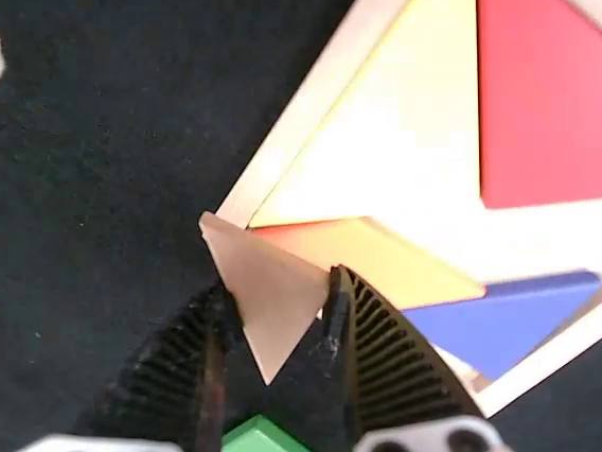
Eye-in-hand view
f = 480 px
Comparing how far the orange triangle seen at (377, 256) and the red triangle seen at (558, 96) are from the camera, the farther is the orange triangle.
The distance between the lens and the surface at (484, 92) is 5.2 inches.
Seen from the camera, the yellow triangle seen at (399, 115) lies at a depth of 5.4 inches.
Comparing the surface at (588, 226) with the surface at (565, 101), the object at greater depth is the surface at (588, 226).
